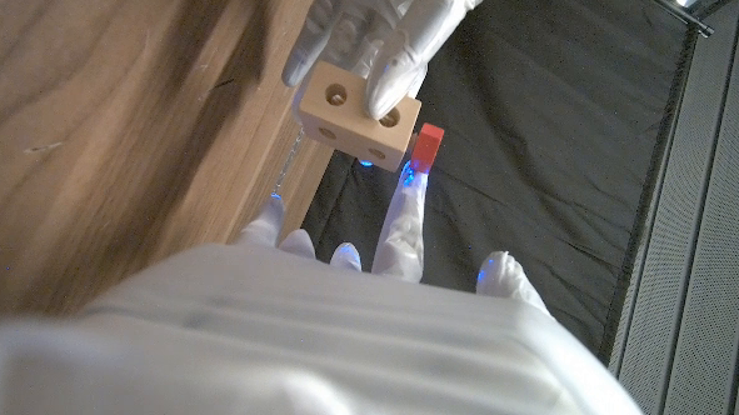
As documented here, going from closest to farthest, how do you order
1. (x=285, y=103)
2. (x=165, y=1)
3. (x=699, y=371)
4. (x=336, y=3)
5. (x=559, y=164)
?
1. (x=165, y=1)
2. (x=336, y=3)
3. (x=285, y=103)
4. (x=559, y=164)
5. (x=699, y=371)

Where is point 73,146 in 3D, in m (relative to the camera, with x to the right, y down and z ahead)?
(-0.135, -0.025, 0.128)

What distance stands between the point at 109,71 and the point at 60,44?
2.0 cm

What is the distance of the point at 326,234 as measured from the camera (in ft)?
2.134

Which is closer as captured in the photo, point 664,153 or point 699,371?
point 664,153

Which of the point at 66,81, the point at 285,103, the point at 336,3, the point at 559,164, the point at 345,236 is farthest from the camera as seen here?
the point at 559,164

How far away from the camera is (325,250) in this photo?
2.115 feet

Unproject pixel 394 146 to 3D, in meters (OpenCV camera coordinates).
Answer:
(0.014, -0.031, 0.157)

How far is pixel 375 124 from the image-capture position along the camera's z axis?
0.156 meters

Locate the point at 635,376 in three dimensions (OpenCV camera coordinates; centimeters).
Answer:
(110.6, 65.3, 112.9)

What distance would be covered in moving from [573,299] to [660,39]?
77.1 centimetres

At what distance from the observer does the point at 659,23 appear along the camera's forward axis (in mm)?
850

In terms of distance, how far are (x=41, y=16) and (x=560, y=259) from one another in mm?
879

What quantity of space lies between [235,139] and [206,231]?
0.281 ft

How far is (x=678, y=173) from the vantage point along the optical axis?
127.7 cm

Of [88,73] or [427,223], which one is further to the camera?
[427,223]

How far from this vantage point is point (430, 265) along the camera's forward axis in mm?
669

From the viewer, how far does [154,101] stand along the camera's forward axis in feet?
0.523

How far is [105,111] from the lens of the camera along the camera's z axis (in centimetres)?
13.6

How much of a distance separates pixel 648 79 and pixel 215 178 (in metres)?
1.147

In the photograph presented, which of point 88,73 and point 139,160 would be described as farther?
point 139,160

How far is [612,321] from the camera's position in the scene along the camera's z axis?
27.35 inches

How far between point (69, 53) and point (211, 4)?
0.085m
